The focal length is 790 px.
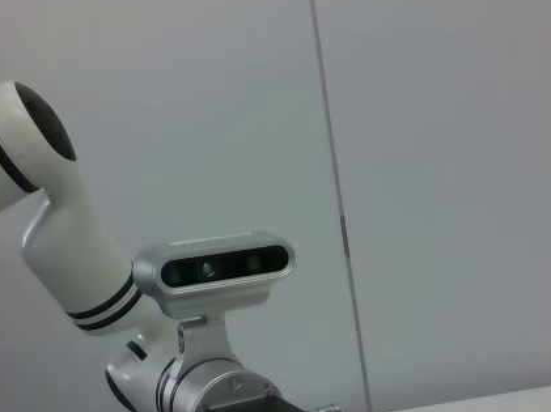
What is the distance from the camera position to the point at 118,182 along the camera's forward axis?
2.836 feet

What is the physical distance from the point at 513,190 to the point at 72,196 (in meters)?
0.55

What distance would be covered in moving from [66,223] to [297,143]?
41.3 centimetres

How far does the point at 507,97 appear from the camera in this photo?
0.87m

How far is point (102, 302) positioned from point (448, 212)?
480 mm

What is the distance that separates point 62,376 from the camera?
86.6 centimetres

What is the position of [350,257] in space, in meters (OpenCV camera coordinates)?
(0.084, 0.057, 0.885)

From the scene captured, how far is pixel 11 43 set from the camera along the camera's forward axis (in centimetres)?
84.5

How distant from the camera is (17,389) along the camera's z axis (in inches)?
34.04

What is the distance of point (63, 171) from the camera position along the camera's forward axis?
477mm

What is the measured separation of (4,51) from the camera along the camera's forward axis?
846 millimetres

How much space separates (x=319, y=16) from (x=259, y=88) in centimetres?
9.9

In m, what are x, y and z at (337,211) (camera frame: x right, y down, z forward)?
(0.068, 0.006, 0.879)

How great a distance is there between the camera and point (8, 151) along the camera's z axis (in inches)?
17.74

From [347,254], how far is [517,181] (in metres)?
0.20

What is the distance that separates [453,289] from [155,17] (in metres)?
0.44

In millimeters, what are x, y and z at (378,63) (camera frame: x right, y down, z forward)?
(112, -154, 865)

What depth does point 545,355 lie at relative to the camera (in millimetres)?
904
